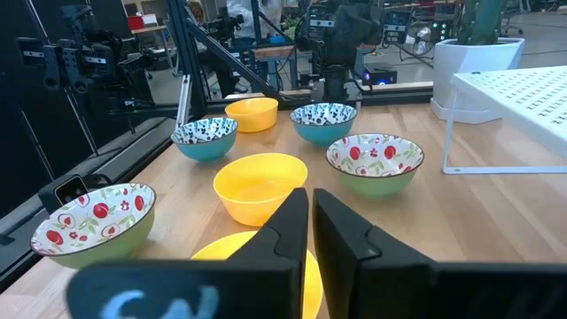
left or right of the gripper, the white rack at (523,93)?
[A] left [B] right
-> [B] right
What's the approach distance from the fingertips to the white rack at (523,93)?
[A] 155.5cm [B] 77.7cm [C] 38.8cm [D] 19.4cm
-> [D] 19.4cm
